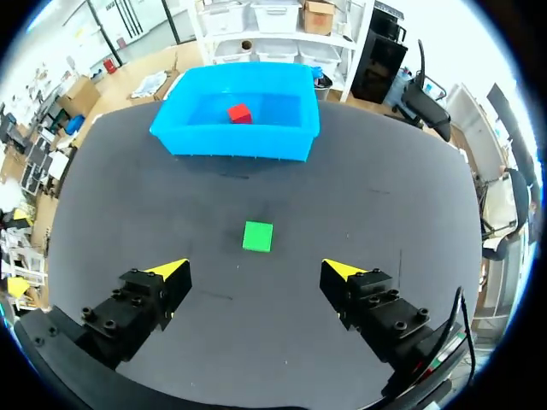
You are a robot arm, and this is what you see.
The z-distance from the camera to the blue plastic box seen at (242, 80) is 27.9 centimeters.
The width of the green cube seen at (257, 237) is 2.9 centimeters.
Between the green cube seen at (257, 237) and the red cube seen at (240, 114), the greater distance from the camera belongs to the red cube.
